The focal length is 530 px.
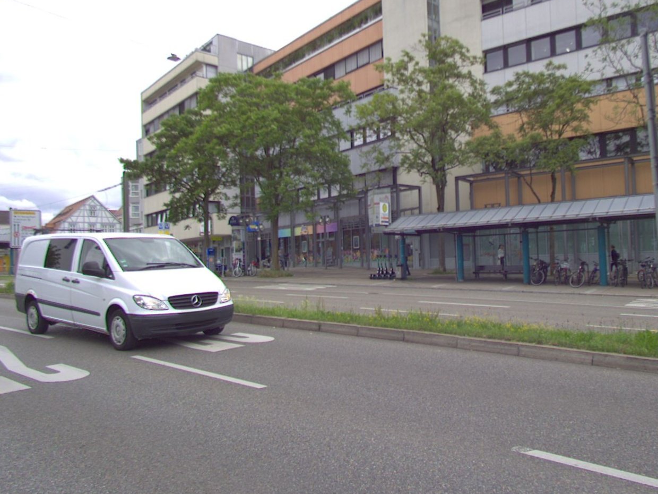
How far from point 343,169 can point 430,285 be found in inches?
440

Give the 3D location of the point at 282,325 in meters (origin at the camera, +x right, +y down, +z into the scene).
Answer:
(-0.88, 1.46, 10.29)

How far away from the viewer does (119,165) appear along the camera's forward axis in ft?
118

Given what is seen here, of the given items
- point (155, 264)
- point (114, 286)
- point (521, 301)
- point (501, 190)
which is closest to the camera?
point (114, 286)

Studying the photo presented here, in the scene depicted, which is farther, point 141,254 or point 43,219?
point 43,219

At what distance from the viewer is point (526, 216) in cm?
2236

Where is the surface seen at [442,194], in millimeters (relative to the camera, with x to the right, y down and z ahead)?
(6760, -3020, 30998)

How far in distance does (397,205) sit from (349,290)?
1323 centimetres

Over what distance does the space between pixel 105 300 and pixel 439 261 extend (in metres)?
30.5

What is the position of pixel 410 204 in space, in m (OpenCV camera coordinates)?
(6.24, -3.15, 39.52)

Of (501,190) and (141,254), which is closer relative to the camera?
(141,254)

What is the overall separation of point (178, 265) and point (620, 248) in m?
22.4

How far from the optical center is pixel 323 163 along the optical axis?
3236cm

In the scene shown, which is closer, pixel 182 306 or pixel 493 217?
pixel 182 306

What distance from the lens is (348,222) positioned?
4429 cm

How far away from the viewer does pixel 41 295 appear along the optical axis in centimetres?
1034

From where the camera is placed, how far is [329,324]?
9.47 meters

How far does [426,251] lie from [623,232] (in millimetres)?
14517

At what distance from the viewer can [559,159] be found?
74.6 feet

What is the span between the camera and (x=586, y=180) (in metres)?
30.6

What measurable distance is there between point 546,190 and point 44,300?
29251 millimetres

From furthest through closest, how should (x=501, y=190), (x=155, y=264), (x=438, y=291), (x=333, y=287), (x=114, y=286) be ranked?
(x=501, y=190) > (x=333, y=287) > (x=438, y=291) > (x=155, y=264) > (x=114, y=286)

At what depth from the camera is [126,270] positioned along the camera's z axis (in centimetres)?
944
